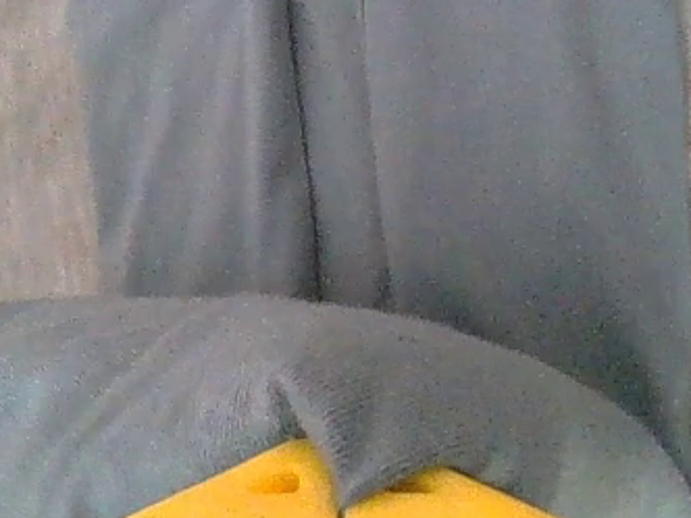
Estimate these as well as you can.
distant one of the point at (173, 261), the point at (542, 96): The point at (173, 261)
measured distance the point at (456, 290) to the point at (606, 84): 78 mm
shallower of the point at (456, 290) and the point at (15, 275): The point at (456, 290)
camera proximity the point at (292, 80) vs the point at (606, 84): The point at (606, 84)
camera depth of the point at (608, 179): 230 mm
